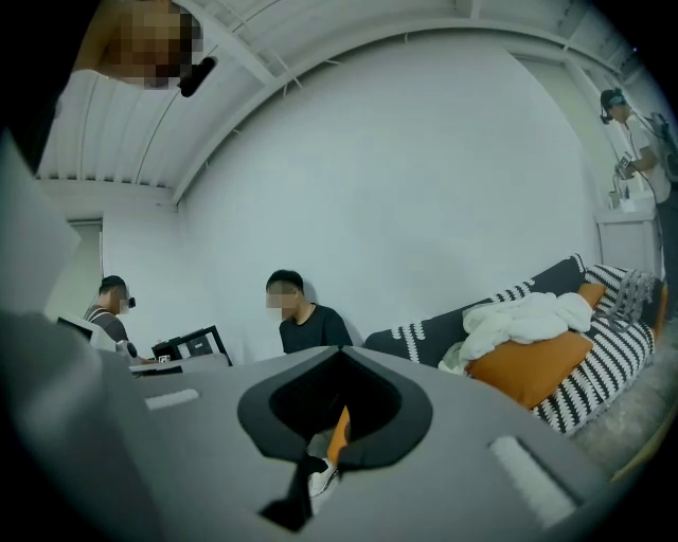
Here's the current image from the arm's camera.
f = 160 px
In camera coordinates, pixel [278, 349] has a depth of 118 cm.
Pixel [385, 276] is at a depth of 86 cm.
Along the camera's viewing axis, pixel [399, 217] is 80 cm out.
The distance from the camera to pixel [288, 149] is 98 cm.
